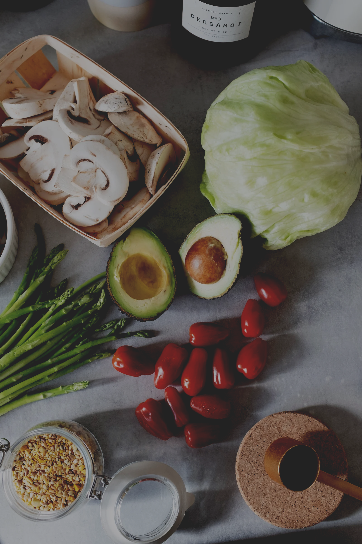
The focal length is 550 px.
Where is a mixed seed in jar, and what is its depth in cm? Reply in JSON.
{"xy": [49, 472], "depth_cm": 55.1}
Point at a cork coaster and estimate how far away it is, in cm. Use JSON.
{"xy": [274, 492], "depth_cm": 56.6}
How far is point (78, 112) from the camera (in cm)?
54.4
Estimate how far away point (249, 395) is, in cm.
58.5
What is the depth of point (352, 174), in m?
0.508
